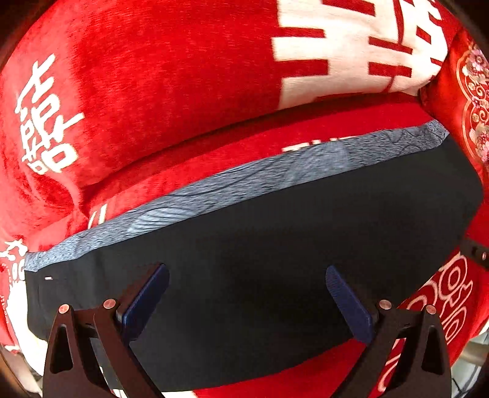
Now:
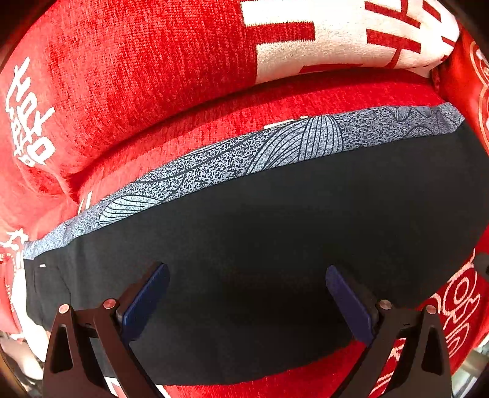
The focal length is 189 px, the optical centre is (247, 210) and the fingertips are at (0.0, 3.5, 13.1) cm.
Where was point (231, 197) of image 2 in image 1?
[264, 209]
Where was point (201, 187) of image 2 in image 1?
[238, 201]
